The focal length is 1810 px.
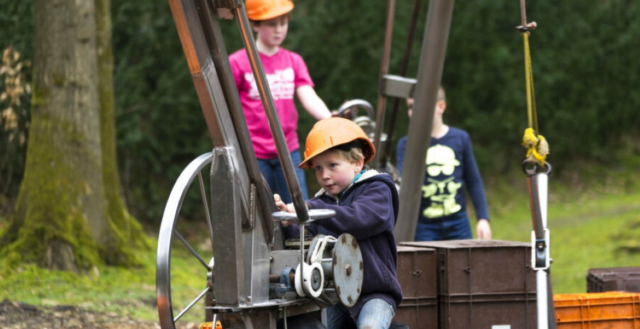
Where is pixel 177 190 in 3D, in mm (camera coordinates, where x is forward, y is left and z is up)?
(6430, 507, -92)

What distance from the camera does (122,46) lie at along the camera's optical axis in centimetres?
2145

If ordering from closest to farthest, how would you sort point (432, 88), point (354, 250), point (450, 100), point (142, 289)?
point (354, 250)
point (432, 88)
point (142, 289)
point (450, 100)

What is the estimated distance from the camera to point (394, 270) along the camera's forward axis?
25.6 ft

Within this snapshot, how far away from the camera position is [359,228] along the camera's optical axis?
7359 mm

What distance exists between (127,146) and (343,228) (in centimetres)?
1412

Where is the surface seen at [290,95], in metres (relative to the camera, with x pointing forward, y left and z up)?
(11.56, 0.19, 0.44)

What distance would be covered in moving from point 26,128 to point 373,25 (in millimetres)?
7523

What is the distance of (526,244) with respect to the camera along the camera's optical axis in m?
9.52

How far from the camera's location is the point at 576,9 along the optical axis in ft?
95.8

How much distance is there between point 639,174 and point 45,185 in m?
17.8

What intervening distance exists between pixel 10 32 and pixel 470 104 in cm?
1049

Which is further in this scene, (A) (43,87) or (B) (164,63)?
(B) (164,63)

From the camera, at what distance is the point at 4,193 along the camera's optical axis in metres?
19.5

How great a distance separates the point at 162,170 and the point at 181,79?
1216 millimetres

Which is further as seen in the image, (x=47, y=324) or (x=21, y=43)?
(x=21, y=43)

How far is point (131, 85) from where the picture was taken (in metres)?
21.2

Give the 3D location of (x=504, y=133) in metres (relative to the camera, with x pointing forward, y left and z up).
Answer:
(27.95, -2.85, 0.48)

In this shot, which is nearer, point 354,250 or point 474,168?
point 354,250

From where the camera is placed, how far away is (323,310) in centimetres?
762

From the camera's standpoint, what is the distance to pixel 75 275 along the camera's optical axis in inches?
567

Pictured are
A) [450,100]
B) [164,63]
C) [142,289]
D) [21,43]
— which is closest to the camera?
[142,289]

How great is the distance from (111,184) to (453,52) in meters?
11.7
